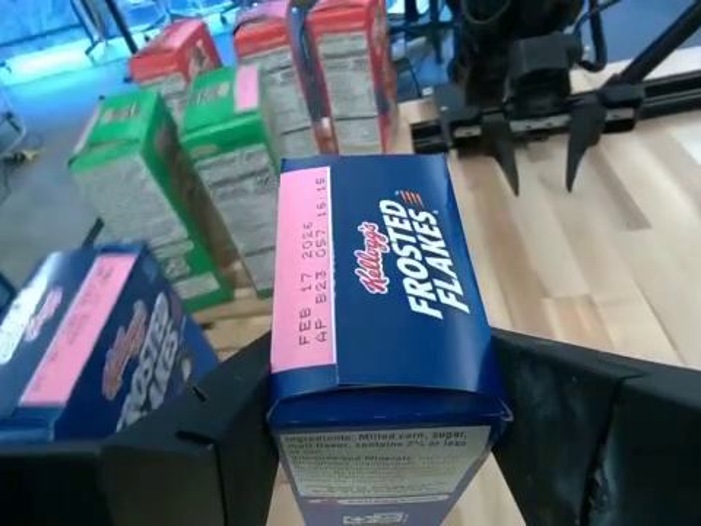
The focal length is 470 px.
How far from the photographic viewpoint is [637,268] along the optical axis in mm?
507

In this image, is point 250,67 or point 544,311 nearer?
point 250,67

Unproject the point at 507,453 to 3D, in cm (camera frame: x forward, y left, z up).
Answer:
(8.4, -2.8, -3.4)

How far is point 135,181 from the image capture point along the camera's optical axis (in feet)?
0.801

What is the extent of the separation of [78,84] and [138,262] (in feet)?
17.274

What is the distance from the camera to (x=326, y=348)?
3.32 inches

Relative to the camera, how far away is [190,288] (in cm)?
30.4

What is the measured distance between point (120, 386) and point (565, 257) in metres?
0.509

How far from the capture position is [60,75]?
186.26 inches

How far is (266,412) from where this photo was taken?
76mm

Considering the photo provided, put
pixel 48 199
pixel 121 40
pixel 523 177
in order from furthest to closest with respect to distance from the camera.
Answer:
pixel 121 40 → pixel 48 199 → pixel 523 177

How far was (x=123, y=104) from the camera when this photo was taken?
0.269 metres

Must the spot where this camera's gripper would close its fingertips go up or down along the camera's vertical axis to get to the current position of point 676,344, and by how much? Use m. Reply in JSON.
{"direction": "down", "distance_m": 0.053}

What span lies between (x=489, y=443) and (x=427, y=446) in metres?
0.012

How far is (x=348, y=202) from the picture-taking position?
109 millimetres

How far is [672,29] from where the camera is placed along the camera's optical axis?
63.8 cm

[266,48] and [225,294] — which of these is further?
[266,48]

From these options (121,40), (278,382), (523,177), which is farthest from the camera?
(121,40)

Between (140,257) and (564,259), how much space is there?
490 mm

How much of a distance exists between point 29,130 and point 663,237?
460.2cm

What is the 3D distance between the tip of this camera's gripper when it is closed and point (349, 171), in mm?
44

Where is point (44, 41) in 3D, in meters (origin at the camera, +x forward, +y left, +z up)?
(4.087, 2.732, 1.975)

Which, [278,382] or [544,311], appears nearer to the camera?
[278,382]

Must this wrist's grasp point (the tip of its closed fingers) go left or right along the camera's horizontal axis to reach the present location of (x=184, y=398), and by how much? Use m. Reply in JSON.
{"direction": "left", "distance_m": 0.031}

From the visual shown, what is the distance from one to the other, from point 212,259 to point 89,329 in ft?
0.536

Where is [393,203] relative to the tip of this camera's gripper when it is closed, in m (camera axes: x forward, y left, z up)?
(0.000, -0.004, 0.034)

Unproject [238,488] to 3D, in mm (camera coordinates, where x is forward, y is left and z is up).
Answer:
(62, 15, -30)
